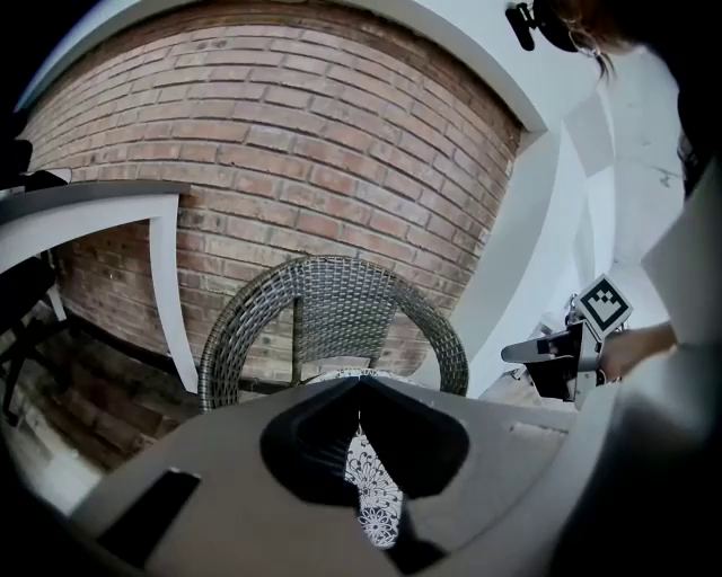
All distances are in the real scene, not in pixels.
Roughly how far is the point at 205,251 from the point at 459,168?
2.595 ft

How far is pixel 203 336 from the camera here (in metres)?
0.458

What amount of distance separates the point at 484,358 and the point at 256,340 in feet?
2.819

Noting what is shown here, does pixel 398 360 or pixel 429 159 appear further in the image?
pixel 398 360

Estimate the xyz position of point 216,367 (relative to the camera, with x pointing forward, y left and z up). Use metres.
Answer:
(0.164, 0.181, -0.100)

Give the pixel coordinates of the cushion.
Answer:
(377,496)

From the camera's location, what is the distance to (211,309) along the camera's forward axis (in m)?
0.432

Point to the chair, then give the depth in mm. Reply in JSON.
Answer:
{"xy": [326, 303], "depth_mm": 383}

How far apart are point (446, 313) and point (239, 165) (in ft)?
2.805

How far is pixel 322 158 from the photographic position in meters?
0.350

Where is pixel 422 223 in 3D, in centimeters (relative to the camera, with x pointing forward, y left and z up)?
(48.2, -19.0, 19.8)

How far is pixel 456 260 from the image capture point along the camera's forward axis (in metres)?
0.571

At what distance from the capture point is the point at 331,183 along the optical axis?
38.2 centimetres

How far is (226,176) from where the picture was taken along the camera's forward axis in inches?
12.13

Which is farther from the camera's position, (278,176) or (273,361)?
(273,361)

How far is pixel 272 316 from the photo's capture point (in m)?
0.281

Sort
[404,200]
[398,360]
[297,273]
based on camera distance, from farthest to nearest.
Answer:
[398,360] → [404,200] → [297,273]

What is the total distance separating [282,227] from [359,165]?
0.826 ft

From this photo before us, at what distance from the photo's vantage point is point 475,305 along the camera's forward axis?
583mm
